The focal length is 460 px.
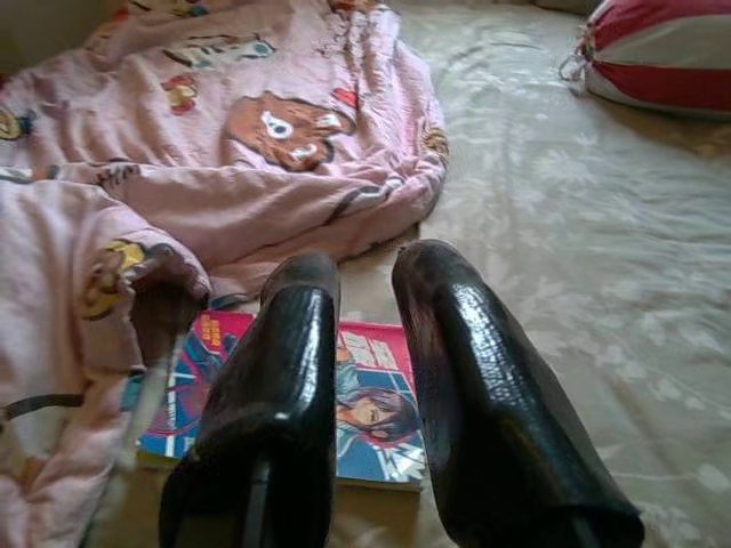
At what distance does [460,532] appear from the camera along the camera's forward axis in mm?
69

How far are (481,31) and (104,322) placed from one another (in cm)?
109.0

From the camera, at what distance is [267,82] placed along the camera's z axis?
799 millimetres

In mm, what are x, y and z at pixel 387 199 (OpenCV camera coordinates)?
(26, -78, 517)

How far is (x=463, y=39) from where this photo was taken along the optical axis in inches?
41.84

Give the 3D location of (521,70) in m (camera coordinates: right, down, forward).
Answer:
(0.321, -0.407, 0.938)

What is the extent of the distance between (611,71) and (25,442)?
93.6cm

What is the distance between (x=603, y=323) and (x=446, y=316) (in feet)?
1.492

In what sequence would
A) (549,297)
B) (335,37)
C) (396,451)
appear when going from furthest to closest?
(335,37) > (549,297) > (396,451)

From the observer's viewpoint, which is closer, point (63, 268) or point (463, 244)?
point (63, 268)

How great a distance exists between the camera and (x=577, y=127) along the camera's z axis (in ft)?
2.523

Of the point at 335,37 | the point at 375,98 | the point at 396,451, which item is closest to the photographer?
the point at 396,451

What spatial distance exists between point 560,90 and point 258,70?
0.568m

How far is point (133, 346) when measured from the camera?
359mm

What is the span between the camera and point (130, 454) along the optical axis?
1.107ft

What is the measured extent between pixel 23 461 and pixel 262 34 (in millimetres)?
883

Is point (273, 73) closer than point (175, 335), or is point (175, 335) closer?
point (175, 335)

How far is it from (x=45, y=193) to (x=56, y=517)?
27.9cm

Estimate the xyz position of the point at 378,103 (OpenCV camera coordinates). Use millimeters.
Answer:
(22, -266, 737)

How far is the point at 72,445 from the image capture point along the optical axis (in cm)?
33.1

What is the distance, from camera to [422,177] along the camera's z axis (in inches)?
22.56

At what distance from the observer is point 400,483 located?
32.6 cm

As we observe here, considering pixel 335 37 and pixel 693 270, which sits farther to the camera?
pixel 335 37
